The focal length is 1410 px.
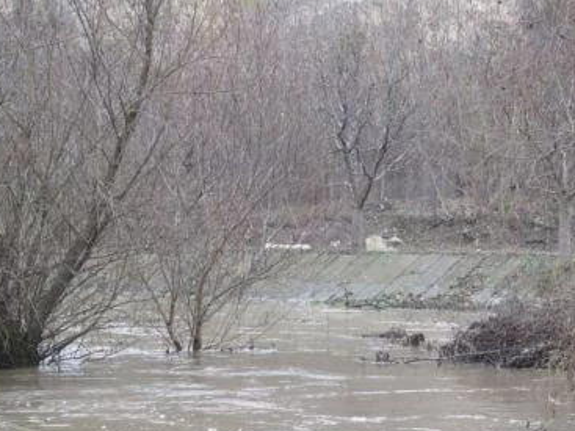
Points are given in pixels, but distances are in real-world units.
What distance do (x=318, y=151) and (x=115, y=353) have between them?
17.5 meters

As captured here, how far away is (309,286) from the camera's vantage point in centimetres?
3657

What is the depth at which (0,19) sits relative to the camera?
1737cm

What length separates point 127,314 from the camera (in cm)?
1960

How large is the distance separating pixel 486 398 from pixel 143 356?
645cm

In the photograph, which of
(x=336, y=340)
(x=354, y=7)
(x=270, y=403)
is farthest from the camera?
(x=354, y=7)

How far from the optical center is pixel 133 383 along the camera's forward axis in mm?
17420

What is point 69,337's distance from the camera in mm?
18503

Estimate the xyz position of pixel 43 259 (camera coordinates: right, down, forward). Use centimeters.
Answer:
(-299, 54, 1727)

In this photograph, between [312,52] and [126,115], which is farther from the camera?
[312,52]

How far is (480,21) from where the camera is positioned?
39556 mm

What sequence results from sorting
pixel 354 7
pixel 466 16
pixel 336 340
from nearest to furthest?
pixel 336 340 < pixel 466 16 < pixel 354 7

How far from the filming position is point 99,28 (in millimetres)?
17896

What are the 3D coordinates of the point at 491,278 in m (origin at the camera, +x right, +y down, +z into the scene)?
(4.83, 1.49, 33.58)

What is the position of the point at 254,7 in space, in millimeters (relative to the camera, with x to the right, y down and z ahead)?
(-763, -4834, 32772)

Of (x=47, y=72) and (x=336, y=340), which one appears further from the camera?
(x=336, y=340)

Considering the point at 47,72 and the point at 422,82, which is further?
the point at 422,82

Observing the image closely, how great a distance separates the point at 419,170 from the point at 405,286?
16.4 m

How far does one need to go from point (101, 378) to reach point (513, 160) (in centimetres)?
784

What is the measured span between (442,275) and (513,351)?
16.4 metres

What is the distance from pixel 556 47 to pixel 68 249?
8.22 meters

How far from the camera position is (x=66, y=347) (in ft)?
62.9

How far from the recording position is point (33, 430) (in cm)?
1344
